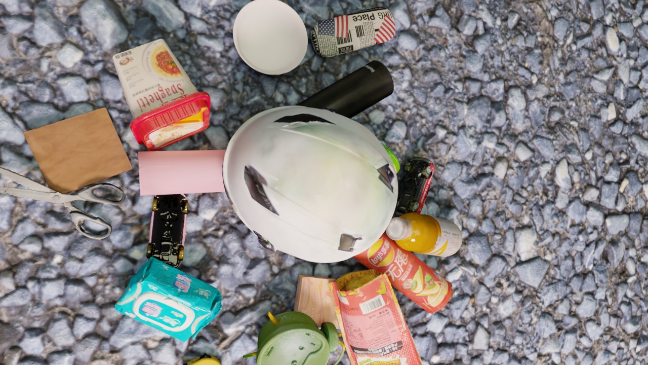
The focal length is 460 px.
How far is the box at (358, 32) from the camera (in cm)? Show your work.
Edge pixels: (311, 43), (394, 20)
Real size ≈ 15.0 cm
Size in the image = √((394 - 311)² + (43 - 20)²) = 86 px
Distance = focal length · real size / size in the image = 460 · 15.0 / 86 = 80.2 cm
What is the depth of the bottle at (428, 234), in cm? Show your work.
Edge pixels: (386, 229), (462, 241)
Real size ≈ 13.2 cm
Size in the image = √((462 - 386)² + (241 - 229)²) = 77 px
Distance = focal length · real size / size in the image = 460 · 13.2 / 77 = 78.9 cm
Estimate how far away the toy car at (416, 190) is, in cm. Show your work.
Edge pixels: (418, 156), (407, 213)
Real size ≈ 10.4 cm
Size in the image = √((418 - 407)² + (213 - 156)²) = 58 px
Distance = focal length · real size / size in the image = 460 · 10.4 / 58 = 82.5 cm
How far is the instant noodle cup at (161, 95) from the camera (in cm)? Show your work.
Edge pixels: (144, 44), (179, 141)
Real size ≈ 15.0 cm
Size in the image = √((179 - 144)² + (141 - 44)²) = 103 px
Distance = focal length · real size / size in the image = 460 · 15.0 / 103 = 67.0 cm
